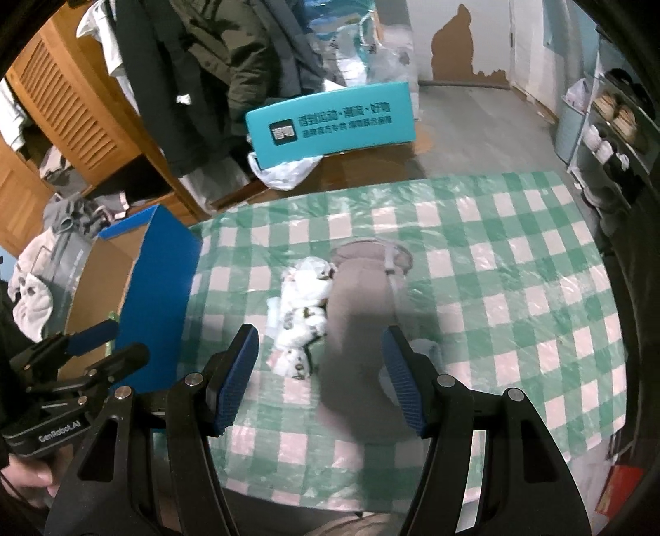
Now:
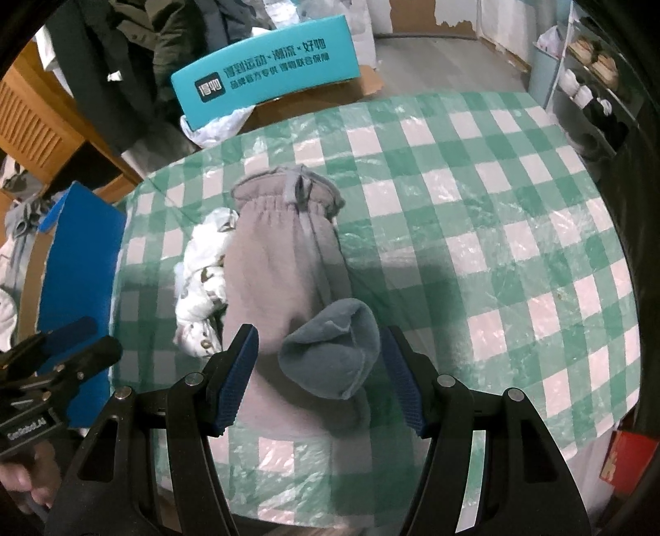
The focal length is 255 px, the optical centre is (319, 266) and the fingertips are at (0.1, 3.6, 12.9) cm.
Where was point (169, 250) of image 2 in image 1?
[256, 284]
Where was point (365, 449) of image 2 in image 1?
[418, 449]
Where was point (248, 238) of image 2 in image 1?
[352, 290]
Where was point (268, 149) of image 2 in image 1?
[350, 210]
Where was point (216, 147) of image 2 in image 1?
[302, 198]
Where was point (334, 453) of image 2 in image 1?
[396, 453]
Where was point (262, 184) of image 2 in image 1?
[362, 249]
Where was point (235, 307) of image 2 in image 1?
[337, 340]
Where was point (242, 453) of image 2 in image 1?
[319, 455]
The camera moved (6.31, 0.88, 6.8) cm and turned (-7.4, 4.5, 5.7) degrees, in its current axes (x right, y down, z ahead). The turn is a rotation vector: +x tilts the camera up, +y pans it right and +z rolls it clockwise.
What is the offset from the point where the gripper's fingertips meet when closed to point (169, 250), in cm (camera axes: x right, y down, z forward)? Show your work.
Same point in image 1: (256, 284)
Lens distortion: too large to triangulate
Depth by eye ≈ 25.2 cm
Right of the camera ≈ -16.9 cm
Down from the camera ≈ -1.8 cm
From the fingertips = (right, down, depth) − fingertips = (-16.9, -1.8, 25.2) − (0.1, 3.6, 12.9) = (-17.0, -5.4, 12.3) cm
Is that point where the fingertips would close? no
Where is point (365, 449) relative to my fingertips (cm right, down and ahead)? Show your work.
Same point in image 1: (418, 449)
Lens distortion: too large to triangulate
Depth by eye ≈ 14.4 cm
Right of the camera ≈ 3.2 cm
Down from the camera ≈ 12.9 cm
From the fingertips = (right, down, depth) − fingertips = (3.2, 12.9, 14.4) − (0.1, 3.6, 12.9) = (3.1, 9.3, 1.5) cm
Is that point where the fingertips would close? no
